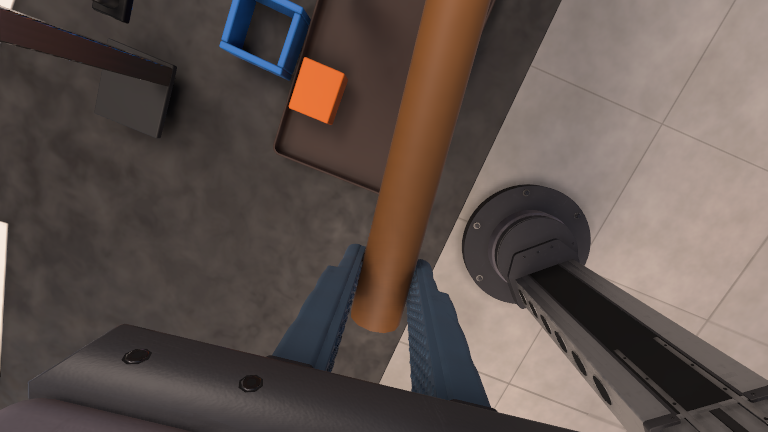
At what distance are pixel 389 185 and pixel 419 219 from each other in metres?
0.03

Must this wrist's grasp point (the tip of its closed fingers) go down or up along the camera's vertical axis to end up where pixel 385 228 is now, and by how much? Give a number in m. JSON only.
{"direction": "up", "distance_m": 0.028}

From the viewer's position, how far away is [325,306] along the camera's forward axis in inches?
4.66

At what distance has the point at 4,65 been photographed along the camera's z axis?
0.40 metres

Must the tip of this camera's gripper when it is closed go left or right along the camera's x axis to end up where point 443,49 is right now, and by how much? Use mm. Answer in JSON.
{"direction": "right", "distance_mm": 27}

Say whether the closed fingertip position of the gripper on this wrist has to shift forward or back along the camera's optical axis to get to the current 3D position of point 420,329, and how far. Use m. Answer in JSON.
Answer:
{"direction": "back", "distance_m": 0.076}

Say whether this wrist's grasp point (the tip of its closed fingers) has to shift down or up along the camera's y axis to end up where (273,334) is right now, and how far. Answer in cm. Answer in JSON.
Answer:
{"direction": "down", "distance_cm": 14.5}

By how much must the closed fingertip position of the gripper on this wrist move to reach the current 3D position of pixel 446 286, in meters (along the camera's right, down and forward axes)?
(0.259, 0.259, 1.083)

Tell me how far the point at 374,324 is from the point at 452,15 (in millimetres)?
165

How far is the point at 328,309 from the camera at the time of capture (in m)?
0.12

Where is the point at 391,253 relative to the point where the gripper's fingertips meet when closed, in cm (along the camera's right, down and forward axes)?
(0.3, -1.4, -3.6)

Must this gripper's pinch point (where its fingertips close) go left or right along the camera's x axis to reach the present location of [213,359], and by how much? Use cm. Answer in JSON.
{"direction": "left", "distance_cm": 3.9}

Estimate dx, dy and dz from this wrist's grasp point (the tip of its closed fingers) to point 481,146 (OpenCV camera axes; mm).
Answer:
(124, -125, 193)

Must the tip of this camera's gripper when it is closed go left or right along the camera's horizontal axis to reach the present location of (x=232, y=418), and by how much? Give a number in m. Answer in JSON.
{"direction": "left", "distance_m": 0.029}

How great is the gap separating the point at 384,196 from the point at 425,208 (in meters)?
0.02

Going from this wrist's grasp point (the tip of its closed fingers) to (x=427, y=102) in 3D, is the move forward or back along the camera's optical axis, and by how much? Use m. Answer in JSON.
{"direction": "back", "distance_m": 0.052}

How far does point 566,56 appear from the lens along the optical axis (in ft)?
3.56

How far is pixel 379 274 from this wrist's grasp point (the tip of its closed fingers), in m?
0.03

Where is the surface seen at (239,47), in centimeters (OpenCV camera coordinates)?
(-17.6, -20.5, 37.6)

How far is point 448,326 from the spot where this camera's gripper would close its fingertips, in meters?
0.08
